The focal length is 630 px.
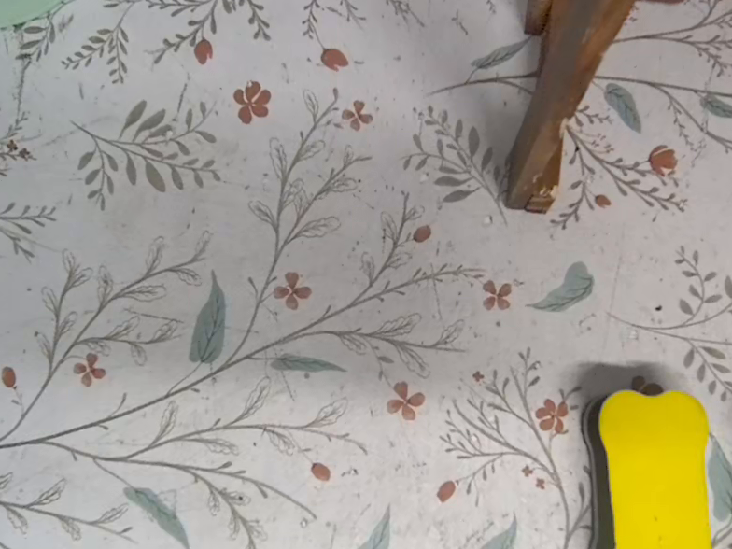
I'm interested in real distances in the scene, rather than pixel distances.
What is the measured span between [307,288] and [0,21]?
0.571ft

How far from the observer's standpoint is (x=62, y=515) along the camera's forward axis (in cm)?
23.9

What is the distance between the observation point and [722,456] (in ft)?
0.780

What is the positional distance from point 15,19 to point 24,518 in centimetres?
19.9

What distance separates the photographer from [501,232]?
10.24 inches

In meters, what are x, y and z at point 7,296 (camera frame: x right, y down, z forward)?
(-0.148, 0.009, 0.260)

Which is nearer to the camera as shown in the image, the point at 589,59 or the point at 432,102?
the point at 589,59

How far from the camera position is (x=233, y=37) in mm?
283

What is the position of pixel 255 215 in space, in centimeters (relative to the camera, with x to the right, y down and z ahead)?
(-4.6, -2.2, 26.5)

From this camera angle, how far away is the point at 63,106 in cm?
27.8

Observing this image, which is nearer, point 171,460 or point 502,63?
point 171,460

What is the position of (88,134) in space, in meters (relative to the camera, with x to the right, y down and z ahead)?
(-0.119, -0.055, 0.275)

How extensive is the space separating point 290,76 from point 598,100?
0.131 meters

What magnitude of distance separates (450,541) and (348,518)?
0.131ft

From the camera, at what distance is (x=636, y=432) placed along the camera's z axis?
0.222 meters

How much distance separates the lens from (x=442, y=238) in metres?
0.260

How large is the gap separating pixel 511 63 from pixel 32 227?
21.2 centimetres

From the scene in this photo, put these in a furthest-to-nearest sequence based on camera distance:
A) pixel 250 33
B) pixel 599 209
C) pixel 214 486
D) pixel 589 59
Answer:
pixel 250 33, pixel 599 209, pixel 214 486, pixel 589 59

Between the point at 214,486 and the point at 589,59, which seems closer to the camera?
the point at 589,59

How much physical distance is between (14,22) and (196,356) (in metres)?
0.163

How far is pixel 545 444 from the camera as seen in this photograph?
0.789 feet

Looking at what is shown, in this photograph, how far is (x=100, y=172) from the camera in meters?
0.271

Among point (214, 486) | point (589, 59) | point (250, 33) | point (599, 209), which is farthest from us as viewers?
point (250, 33)
